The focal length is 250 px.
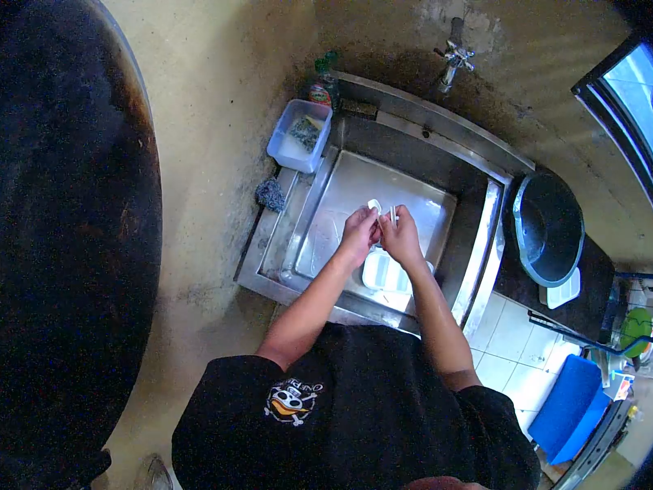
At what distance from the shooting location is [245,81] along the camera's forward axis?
0.35m

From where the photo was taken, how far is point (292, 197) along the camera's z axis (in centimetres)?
64.8

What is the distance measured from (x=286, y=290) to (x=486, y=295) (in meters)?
0.56

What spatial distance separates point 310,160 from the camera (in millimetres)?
595

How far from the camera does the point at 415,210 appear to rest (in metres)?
0.85

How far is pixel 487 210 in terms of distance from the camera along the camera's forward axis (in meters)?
0.63

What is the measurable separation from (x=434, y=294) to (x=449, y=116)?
19.13 inches

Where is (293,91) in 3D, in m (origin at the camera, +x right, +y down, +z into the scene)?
(-0.079, -0.385, 0.537)

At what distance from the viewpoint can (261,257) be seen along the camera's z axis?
634mm

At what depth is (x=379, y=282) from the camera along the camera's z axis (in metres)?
0.84

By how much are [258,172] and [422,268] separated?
1.385 ft

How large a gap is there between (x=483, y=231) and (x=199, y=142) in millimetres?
726

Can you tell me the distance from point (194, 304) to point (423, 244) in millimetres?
744

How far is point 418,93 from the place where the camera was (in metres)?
0.54

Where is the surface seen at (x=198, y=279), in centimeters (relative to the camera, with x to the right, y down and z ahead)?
(-26.7, 7.0, 47.0)

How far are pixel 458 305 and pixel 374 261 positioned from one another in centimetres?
31.4

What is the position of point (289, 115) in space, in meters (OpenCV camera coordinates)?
(-0.091, -0.329, 0.569)

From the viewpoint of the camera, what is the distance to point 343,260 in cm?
47.0
